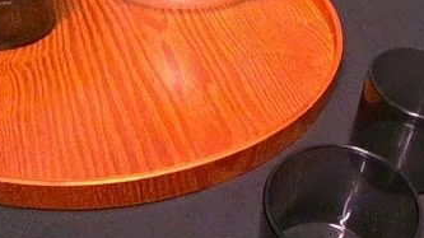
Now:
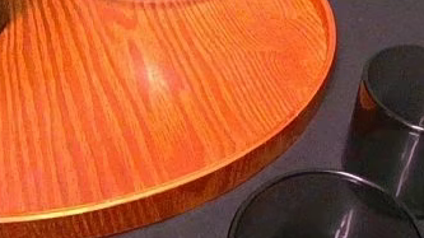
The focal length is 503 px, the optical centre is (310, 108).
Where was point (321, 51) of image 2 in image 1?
[329, 53]
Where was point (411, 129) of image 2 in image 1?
[409, 117]
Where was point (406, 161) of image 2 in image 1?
[403, 147]
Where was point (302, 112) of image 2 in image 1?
[315, 104]
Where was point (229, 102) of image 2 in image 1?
[251, 95]
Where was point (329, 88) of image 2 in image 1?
[336, 85]
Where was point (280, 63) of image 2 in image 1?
[294, 63]
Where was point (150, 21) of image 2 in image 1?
[179, 24]
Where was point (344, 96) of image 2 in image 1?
[349, 92]
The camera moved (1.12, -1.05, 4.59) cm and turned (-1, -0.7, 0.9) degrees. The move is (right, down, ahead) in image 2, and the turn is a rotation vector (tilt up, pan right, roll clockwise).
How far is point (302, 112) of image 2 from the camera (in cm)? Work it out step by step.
Match in image 1: (315, 104)
Lens distortion: small
Without the rotation = (315, 104) rotated by (1, 0.7, -0.9) degrees = (321, 95)
Shift in x = 321 - 302 = 19 px
Pixels from centre = 321 - 310 = 11 px
Depth = (focal length * move right - pixels from centre * move ahead) / shift = (503 * 1.12 - 11 * 4.59) / 19 = (563.36 - 50.49) / 19 = 512.87 / 19 = 27.0 cm
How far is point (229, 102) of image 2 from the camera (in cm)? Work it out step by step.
Match in image 1: (251, 95)
Lens distortion: small
Without the rotation = (251, 95) rotated by (1, 0.7, -0.9) degrees = (257, 87)
Shift in x = 257 - 229 = 28 px
Pixels from centre = 257 - 310 = -53 px
Depth = (focal length * move right - pixels from centre * move ahead) / shift = (503 * 1.12 - (-53) * 4.59) / 28 = (563.36 - (-243.27)) / 28 = 806.63 / 28 = 28.8 cm
